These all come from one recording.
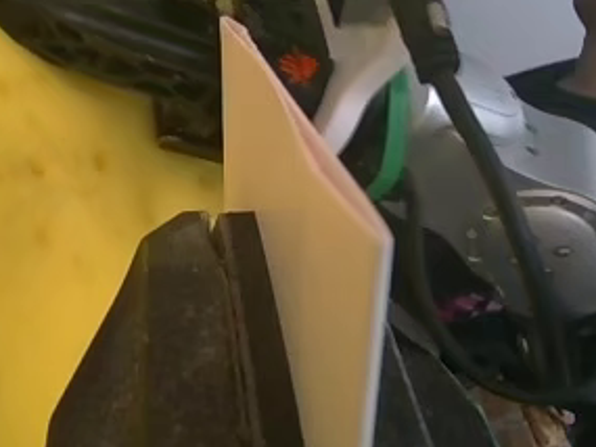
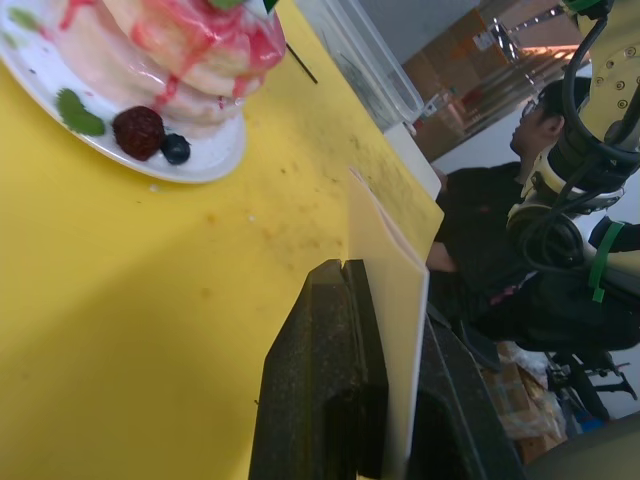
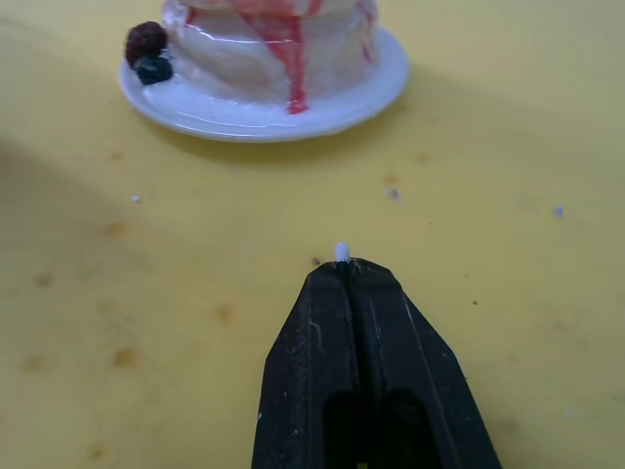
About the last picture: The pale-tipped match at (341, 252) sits 105 millimeters from the camera.
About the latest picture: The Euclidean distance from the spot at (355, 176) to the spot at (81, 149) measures 100 millimeters.
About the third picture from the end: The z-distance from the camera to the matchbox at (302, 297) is 63 millimeters.
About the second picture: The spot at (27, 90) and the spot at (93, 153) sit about 29 millimeters from each other.
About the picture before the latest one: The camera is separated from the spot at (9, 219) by 118 millimeters.
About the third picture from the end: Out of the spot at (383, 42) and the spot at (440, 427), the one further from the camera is the spot at (383, 42).
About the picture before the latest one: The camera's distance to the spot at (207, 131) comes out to 187 millimeters.
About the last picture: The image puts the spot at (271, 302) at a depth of 98 millimeters.
